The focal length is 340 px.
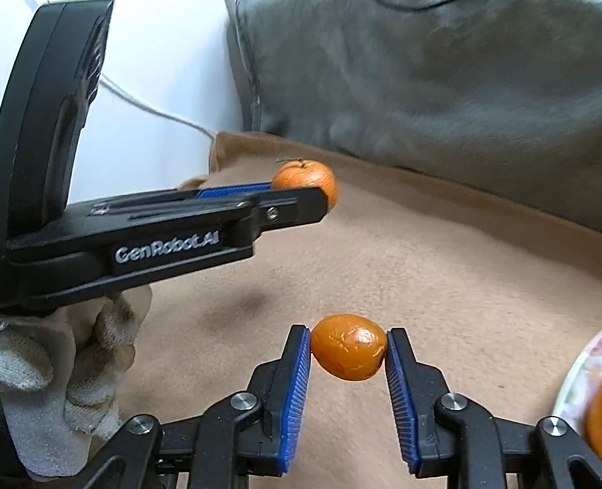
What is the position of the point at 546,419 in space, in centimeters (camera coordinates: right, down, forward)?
(5.8, 4.3, 5.8)

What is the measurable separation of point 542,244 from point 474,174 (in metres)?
0.075

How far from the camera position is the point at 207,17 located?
0.324m

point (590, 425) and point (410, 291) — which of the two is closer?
point (590, 425)

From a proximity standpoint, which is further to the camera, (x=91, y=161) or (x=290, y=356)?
(x=91, y=161)

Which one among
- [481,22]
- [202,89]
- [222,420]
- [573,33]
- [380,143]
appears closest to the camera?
[222,420]

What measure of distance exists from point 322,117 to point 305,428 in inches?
11.39

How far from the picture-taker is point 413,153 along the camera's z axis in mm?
256

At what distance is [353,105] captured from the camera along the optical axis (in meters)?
0.291

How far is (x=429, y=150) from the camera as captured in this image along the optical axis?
0.791ft

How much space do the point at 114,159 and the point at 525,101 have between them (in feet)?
1.243

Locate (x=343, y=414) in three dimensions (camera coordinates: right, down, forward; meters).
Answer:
(0.021, 0.095, 0.172)

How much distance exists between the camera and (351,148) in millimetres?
316

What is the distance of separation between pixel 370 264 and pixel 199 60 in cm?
30.4

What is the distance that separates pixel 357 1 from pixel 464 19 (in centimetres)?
9.3

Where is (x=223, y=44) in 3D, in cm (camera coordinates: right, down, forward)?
(-10.0, -24.0, 35.6)

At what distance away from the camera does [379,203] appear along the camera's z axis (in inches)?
11.39

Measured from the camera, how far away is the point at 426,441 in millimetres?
64

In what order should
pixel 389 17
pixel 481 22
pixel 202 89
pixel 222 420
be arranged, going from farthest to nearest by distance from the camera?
pixel 202 89 > pixel 389 17 > pixel 481 22 > pixel 222 420

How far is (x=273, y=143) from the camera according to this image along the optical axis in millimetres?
369

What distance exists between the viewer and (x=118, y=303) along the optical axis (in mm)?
130

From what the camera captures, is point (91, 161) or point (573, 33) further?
point (91, 161)

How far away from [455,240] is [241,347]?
174 mm
